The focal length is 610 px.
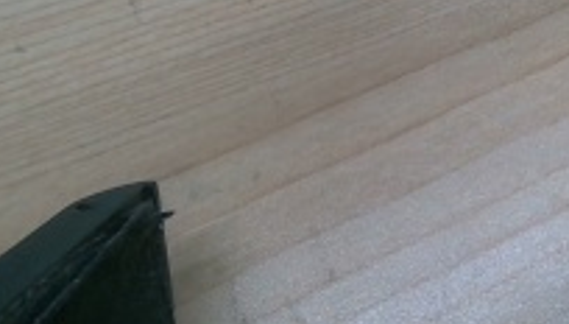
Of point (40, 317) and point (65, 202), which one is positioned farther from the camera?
point (65, 202)

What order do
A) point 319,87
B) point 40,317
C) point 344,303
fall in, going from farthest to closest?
1. point 319,87
2. point 344,303
3. point 40,317

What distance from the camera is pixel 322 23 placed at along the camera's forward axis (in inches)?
4.98

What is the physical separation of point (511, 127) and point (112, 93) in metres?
0.078

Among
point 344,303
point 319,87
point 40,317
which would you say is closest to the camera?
point 40,317

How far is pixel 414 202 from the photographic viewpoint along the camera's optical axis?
105 millimetres

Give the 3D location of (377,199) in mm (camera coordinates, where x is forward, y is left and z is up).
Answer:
(106, -17, -7)

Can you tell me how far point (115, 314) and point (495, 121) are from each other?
7.2 cm

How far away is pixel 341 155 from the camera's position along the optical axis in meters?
0.112

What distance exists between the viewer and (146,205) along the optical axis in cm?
8.6

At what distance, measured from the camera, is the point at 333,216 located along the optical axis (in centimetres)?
10.6

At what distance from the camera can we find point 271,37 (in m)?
0.127

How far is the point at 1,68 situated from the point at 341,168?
7.3cm

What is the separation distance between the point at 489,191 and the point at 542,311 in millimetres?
23

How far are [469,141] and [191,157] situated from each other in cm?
5.2

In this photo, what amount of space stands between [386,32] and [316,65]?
0.016 meters

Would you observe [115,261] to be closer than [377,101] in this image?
Yes

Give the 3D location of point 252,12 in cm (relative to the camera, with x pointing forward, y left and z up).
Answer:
(13.1, 0.6, 3.1)

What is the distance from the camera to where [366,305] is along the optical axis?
9.8 cm

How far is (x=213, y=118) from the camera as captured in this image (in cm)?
12.0

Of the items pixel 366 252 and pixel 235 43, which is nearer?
pixel 366 252

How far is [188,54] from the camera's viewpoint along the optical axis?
0.420 feet

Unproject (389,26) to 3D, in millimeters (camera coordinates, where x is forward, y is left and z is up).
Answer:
(123, -22, 28)
